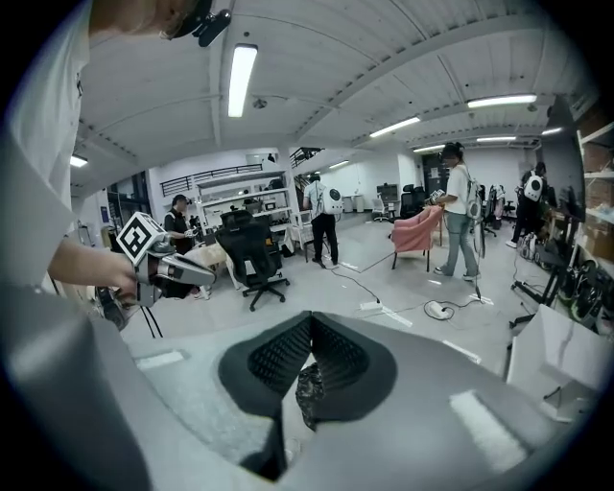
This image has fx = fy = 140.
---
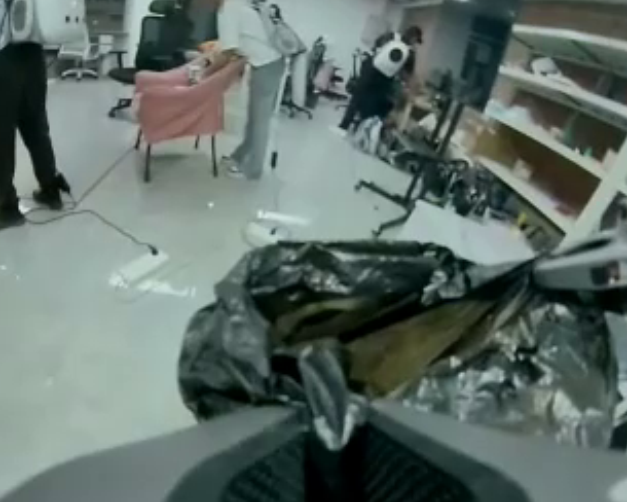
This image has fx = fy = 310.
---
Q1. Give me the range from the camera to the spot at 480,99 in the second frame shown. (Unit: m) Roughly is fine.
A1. 1.4m

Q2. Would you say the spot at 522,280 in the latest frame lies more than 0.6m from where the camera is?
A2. No

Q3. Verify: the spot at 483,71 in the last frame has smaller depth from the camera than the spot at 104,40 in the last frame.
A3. Yes

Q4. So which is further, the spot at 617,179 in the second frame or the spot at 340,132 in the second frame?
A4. The spot at 340,132 in the second frame

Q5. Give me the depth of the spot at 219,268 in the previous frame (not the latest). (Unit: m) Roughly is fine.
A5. 3.1m

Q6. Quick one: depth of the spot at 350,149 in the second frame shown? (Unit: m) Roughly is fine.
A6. 3.8m

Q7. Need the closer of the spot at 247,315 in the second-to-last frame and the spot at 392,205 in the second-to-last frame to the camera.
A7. The spot at 247,315 in the second-to-last frame

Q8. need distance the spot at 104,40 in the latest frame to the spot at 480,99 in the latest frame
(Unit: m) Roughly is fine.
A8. 5.2m

